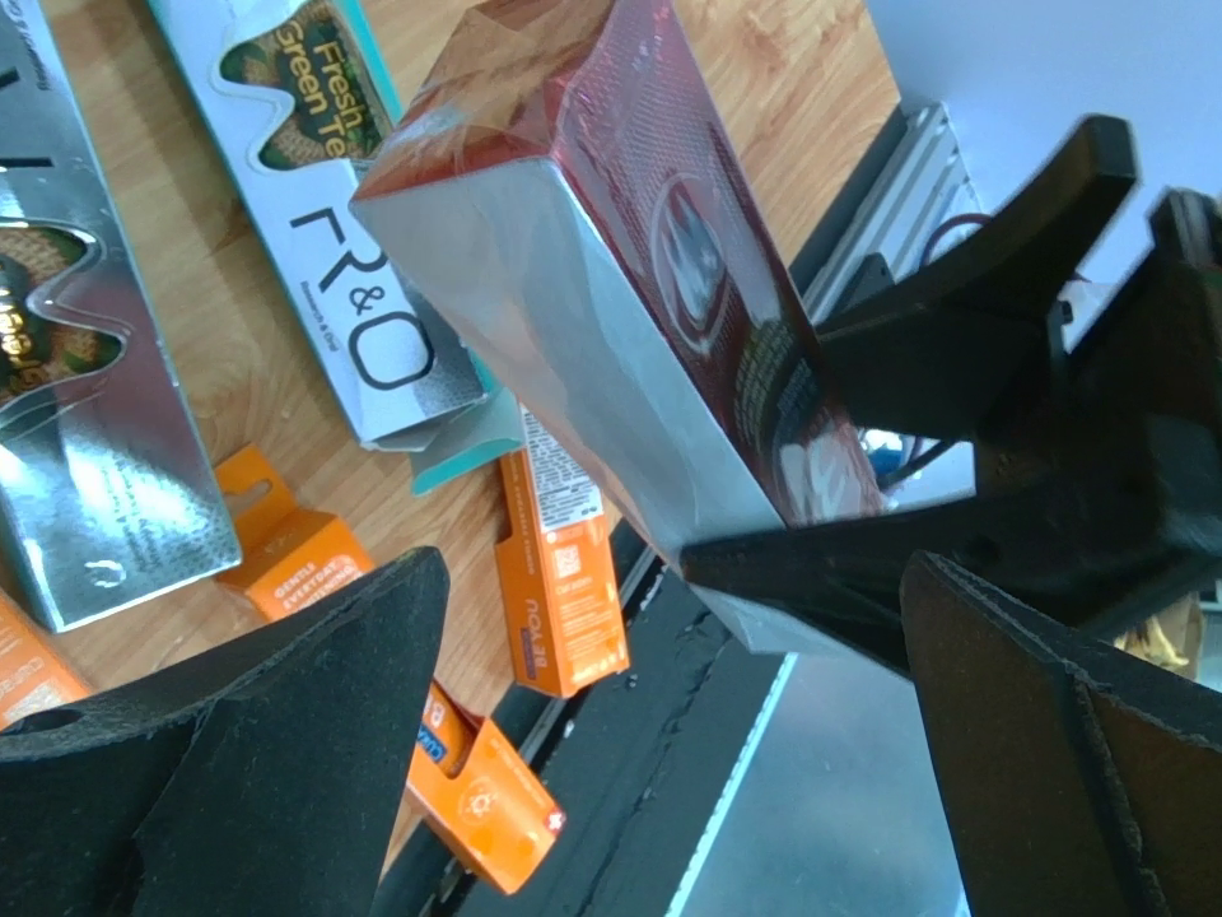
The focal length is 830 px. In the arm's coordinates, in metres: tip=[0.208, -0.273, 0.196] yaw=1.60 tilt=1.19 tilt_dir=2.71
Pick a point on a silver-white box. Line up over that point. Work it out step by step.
Silver-white box: at (23, 325)
Where the gripper would land: (299, 560)
Gap right in the image: about -0.075 m
Gap up in the image: about 0.057 m
Image right, in the arm's axes = (cos(yaw), sin(yaw)) = (cos(1.60), sin(1.60)) = (-0.029, 1.000)
Image up, in the arm's axes = (-sin(yaw), cos(yaw)) = (-1.000, -0.029)
Move = gap right * image right + gap up * image up = -0.075 * (-0.029, 1.000) + 0.057 * (-1.000, -0.029) = (-0.055, -0.077) m
Target = tip + move = (0.208, -0.273) + (-0.055, -0.077) = (0.153, -0.350) m
Distance to move = sqrt((-0.055)^2 + (-0.077)^2) = 0.095 m
Already lined up (within 0.02 m)? 0.095 >= 0.02, so no
